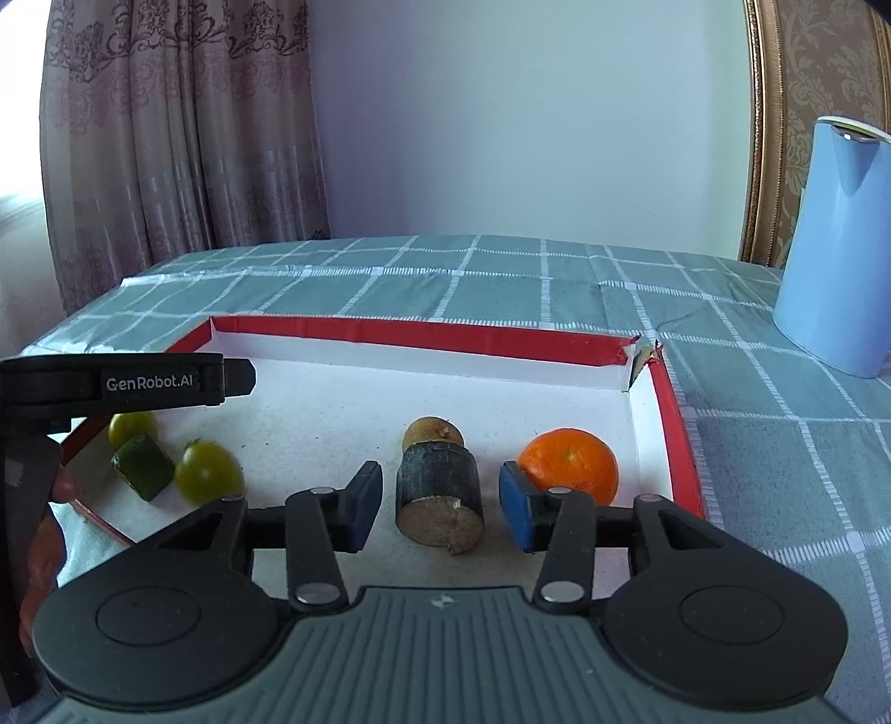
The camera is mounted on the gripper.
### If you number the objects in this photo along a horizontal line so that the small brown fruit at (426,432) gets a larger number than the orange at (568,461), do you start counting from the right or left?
Right.

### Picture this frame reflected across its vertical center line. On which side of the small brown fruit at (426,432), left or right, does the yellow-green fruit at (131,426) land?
Right.

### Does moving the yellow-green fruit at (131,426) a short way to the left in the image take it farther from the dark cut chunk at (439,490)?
Yes.

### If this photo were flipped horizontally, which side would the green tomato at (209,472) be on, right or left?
Right.

